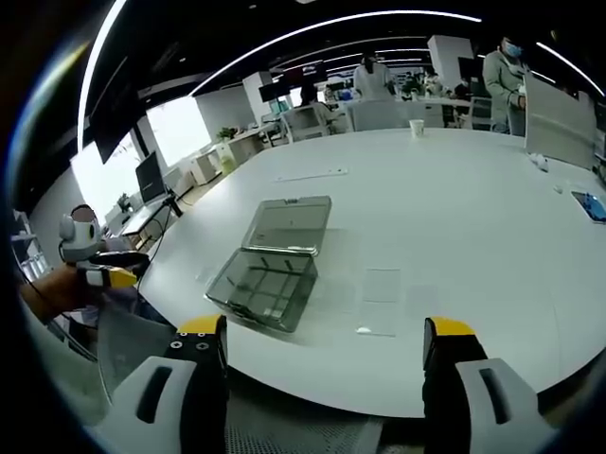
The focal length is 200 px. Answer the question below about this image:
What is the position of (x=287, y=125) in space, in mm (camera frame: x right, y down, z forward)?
(-397, -1317, 2225)

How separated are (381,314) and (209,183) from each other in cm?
458.7

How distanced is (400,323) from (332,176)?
50.1cm

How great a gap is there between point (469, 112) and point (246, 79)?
604.9 cm

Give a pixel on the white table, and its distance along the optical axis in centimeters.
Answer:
(473, 208), 33.7 centimeters

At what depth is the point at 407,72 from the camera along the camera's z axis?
3.244 meters

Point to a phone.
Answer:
[590, 208]

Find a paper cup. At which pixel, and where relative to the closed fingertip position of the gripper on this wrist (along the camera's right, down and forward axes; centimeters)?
[416,127], offset (42.7, -52.5, 61.3)

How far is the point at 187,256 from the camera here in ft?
1.605

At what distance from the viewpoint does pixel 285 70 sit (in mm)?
2274

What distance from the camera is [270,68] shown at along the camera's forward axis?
4.886m

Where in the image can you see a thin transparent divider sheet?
(381,301)

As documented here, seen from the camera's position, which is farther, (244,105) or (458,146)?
(244,105)

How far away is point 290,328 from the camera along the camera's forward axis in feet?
0.799

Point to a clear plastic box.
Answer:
[266,284]

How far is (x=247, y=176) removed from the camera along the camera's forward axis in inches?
35.92

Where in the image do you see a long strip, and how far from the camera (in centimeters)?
(311, 174), 68.8 centimeters

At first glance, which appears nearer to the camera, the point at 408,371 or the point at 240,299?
the point at 408,371

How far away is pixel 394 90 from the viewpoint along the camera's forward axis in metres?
1.919

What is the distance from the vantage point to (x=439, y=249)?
11.49 inches

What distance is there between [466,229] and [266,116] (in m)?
4.953

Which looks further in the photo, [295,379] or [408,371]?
[295,379]

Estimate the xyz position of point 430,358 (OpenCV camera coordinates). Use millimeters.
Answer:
(52, 60, 69)
